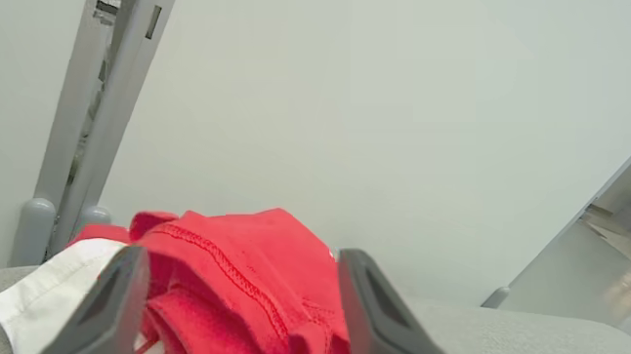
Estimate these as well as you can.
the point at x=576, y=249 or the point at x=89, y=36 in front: The point at x=89, y=36
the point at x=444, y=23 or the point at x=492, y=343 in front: The point at x=492, y=343
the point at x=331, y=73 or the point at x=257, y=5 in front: The point at x=257, y=5
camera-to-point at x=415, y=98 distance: 69.7 cm
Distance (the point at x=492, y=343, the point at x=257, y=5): 44.5 cm
